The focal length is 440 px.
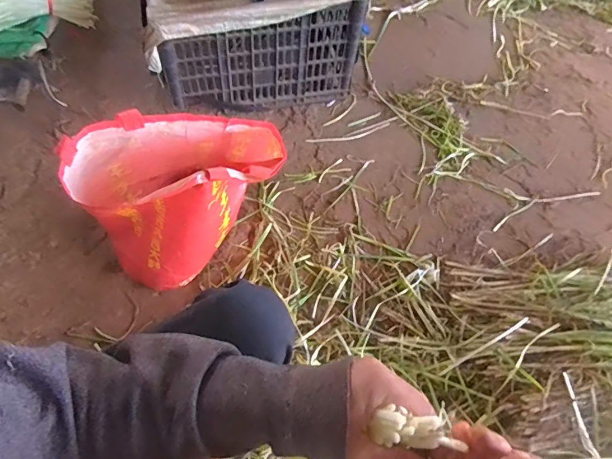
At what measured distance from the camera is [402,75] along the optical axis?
1.350 meters

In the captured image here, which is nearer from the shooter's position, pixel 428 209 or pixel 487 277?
pixel 487 277

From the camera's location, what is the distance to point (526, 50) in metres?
1.468

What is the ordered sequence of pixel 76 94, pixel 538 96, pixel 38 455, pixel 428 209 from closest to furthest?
pixel 38 455, pixel 428 209, pixel 76 94, pixel 538 96

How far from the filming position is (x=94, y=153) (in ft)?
2.281

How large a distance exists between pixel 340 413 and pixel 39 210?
95.3 cm

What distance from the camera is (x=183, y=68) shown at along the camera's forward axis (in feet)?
3.431

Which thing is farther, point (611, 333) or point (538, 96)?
point (538, 96)

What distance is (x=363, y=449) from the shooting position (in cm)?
28.8

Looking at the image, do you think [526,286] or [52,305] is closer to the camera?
[52,305]

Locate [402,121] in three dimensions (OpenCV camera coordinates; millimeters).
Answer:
(265, -297, 1235)

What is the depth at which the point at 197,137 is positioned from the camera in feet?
2.453

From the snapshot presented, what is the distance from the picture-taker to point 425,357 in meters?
0.853

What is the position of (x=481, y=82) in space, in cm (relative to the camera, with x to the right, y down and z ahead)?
(53.3, -44.5, 136.9)

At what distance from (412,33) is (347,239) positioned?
2.847ft

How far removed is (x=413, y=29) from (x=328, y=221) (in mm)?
860

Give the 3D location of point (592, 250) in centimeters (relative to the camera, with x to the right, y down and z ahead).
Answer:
(66.1, 5.0, 103.6)

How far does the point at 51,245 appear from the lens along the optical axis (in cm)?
92.1

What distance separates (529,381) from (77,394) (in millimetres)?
744

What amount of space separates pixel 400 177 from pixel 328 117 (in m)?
0.273

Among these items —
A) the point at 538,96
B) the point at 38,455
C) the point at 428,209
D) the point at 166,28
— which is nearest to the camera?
the point at 38,455

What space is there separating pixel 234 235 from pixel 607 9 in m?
1.619

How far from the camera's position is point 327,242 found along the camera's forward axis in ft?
3.279
